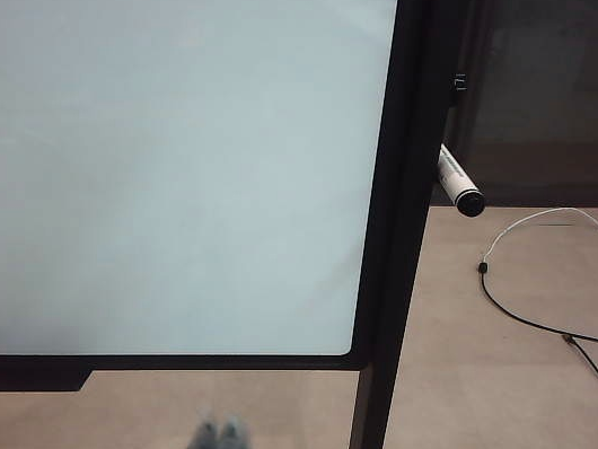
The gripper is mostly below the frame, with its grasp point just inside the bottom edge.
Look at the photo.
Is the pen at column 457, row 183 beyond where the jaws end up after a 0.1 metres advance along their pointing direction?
Yes
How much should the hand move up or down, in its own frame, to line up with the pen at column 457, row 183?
Down 0.063 metres
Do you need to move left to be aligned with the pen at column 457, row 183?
No
